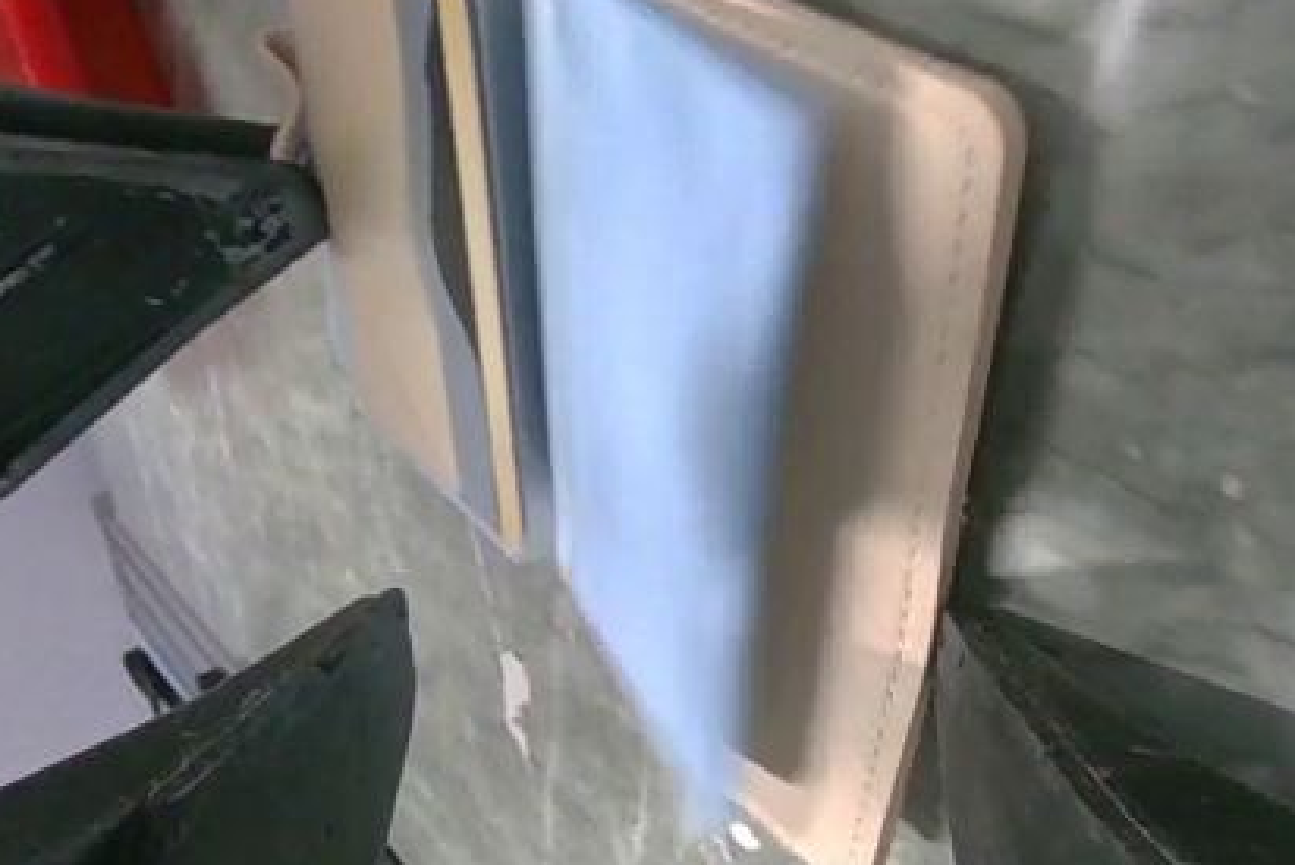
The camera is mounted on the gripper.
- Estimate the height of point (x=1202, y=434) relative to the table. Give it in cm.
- 0.0 cm.
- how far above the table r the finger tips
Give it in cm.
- 2.8 cm.
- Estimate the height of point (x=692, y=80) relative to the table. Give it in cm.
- 1.5 cm.
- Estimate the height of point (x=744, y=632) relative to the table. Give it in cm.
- 1.5 cm.
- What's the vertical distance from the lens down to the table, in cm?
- 9.1 cm.
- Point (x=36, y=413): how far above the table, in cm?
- 6.8 cm.
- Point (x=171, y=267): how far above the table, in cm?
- 4.3 cm.
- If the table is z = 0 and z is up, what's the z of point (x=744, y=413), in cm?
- 1.6 cm.
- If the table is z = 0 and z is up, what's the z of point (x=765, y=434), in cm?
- 1.5 cm.
